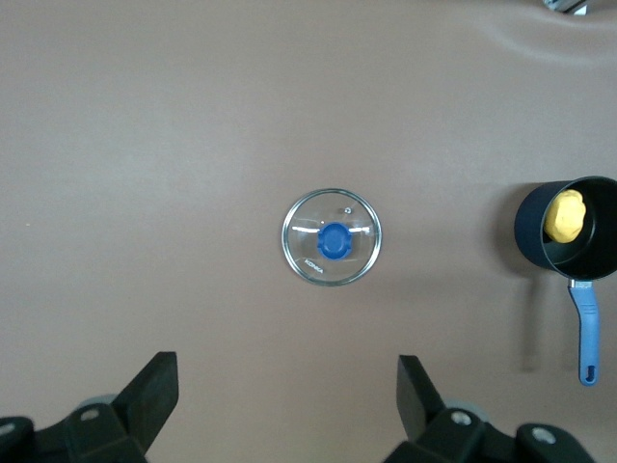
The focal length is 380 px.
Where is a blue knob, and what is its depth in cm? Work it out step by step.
Location: (335, 235)
Edge pixels: (334, 222), (334, 259)
Apparent size = 259 − 222 = 37 px
Real size ≈ 6.0 cm
Distance from the camera = focal length × real size / apparent size = 380 × 6.0 / 37 = 61.6 cm
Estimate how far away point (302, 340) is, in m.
0.66
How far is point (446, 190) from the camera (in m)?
0.66
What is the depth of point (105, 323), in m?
0.64
